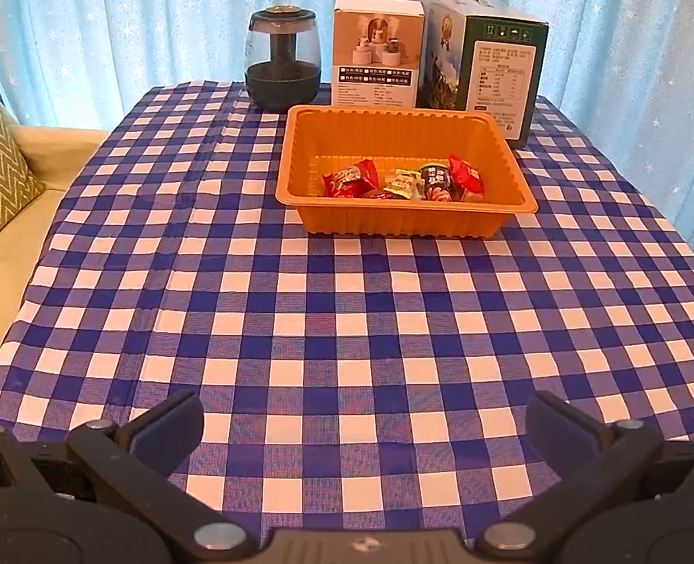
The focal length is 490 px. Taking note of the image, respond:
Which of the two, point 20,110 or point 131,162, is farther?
point 20,110

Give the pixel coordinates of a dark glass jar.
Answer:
[283,57]

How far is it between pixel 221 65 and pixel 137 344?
2.840 ft

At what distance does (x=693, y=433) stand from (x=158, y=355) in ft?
1.608

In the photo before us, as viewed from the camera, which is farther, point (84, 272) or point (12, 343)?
point (84, 272)

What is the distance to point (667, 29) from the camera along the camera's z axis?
766 millimetres

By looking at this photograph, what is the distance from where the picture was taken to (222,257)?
0.510 meters

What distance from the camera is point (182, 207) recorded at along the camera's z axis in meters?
0.569

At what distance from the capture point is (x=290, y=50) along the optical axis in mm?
731

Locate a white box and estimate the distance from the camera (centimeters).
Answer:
(374,51), 68.3 centimeters

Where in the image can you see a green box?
[483, 64]

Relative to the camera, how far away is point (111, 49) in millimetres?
1056

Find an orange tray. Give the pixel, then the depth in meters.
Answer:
(311, 140), 0.639 meters

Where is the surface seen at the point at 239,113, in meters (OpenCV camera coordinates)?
(-0.180, -0.277, 0.769)

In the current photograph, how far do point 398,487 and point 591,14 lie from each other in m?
0.985

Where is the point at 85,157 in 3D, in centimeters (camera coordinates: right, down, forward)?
(-68.2, -31.9, 112.7)

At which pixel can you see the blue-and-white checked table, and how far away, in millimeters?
(366, 333), 444 millimeters

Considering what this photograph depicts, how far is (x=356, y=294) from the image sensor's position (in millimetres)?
478

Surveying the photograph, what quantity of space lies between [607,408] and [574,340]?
8.2 centimetres

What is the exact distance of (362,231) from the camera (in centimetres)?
54.0

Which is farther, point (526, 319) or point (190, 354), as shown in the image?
point (526, 319)

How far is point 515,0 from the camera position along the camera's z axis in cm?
80.2
